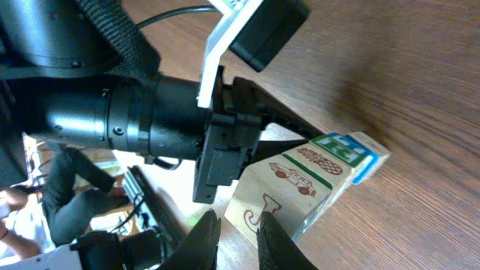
end-effector offset to the block near (277,190): Right 1.7 cm, up 0.9 cm, forward 1.0 cm
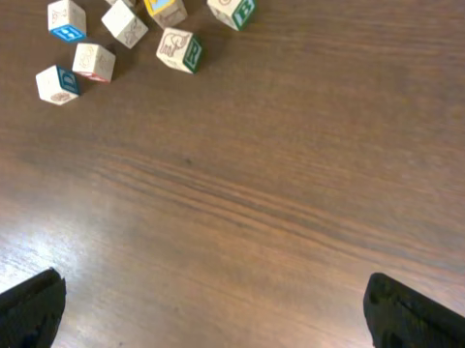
end-effector offset to the blue-topped block near (66,32): Left 17.3 cm, up 7.0 cm, forward 32.5 cm
